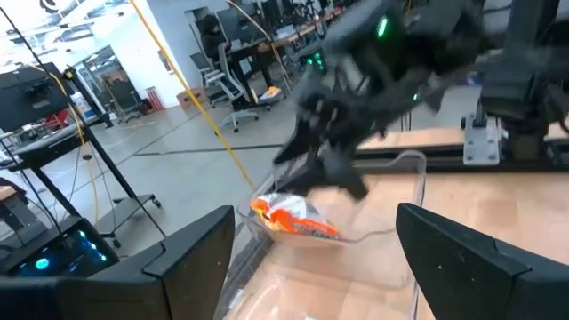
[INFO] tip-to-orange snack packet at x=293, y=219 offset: 0.1cm to the left, 15.5cm down, 25.4cm forward
